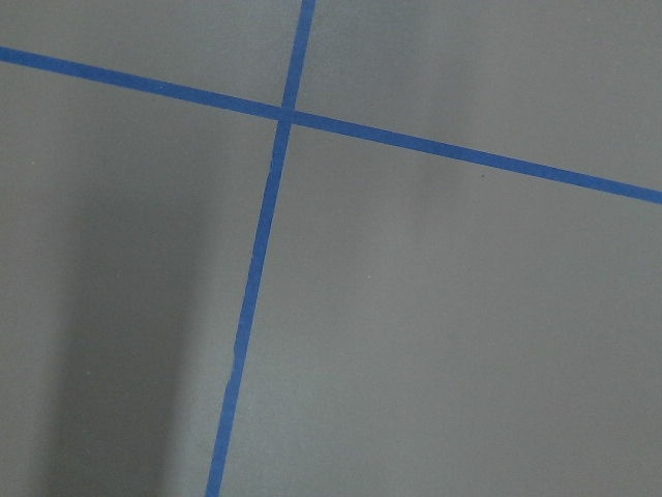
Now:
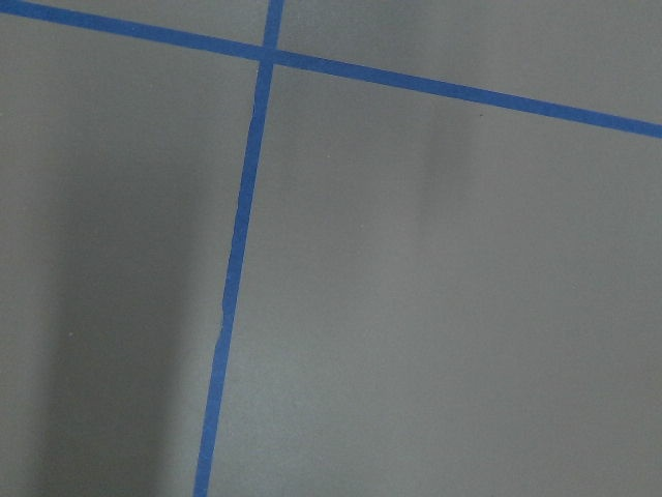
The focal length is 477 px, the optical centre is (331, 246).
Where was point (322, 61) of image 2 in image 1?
[336, 122]
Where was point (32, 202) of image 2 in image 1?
[58, 246]
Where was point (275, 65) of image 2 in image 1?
[293, 125]
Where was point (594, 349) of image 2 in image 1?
[585, 398]
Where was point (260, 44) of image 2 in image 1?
[279, 105]
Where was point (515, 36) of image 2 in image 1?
[515, 104]
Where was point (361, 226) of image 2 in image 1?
[368, 276]
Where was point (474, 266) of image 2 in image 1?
[473, 317]
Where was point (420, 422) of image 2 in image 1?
[418, 466]
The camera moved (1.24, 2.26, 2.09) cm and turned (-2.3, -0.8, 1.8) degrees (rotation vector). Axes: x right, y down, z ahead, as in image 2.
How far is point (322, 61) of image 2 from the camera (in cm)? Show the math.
Match in image 1: (336, 122)
Lens distortion: small
Corrected for the turn = (336, 122) rotated by (2.3, 0.8, -1.8) degrees = (339, 101)
Parallax in y = 101 - 61 = 40 px
Pixels from centre = 101 - 246 = -145 px
Depth = (focal length * move down - pixels from centre * move ahead) / parallax = (477 * 2.26 - (-145) * 2.09) / 40 = (1078.02 - (-303.05)) / 40 = 1381.07 / 40 = 34.5 cm
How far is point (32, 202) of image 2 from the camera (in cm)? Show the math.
Match in image 1: (58, 246)
Lens distortion: small
Corrected for the turn = (58, 246) rotated by (2.3, 0.8, -1.8) degrees = (66, 235)
Parallax in x = 66 - 32 = 34 px
Pixels from centre = 66 - 331 = -265 px
Depth = (focal length * move right - pixels from centre * move ahead) / parallax = (477 * 1.24 - (-265) * 2.09) / 34 = (591.48 - (-553.85)) / 34 = 1145.33 / 34 = 33.7 cm
